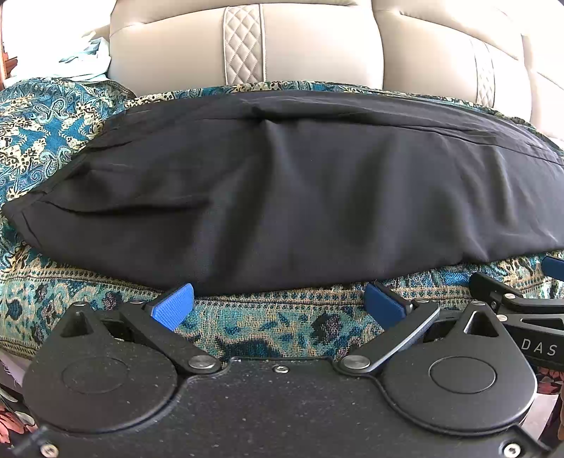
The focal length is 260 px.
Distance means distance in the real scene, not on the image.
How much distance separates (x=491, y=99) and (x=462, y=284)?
69.5cm

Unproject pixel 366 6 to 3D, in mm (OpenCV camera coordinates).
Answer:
(211, -537, 461)

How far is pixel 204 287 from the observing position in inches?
5.51

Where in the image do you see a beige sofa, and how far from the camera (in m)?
(303, 46), 0.473 m

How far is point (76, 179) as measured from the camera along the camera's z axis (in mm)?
207

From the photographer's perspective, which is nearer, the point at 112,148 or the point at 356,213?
the point at 356,213

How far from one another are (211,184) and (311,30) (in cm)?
49.3

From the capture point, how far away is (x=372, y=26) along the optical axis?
0.468 meters

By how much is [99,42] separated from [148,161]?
678mm

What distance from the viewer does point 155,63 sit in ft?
1.553

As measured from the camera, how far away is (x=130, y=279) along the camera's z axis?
0.462 feet

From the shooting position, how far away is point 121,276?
0.466ft

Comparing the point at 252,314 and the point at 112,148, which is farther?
the point at 112,148

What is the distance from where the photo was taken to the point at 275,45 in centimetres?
46.8

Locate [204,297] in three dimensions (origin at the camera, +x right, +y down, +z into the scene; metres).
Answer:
(-0.044, 0.043, 0.143)

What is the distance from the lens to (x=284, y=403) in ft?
0.151

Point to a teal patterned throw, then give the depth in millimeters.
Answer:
(271, 324), 134 millimeters

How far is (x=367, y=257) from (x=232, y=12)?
593 millimetres

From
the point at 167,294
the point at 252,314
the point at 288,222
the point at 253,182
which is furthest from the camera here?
the point at 253,182
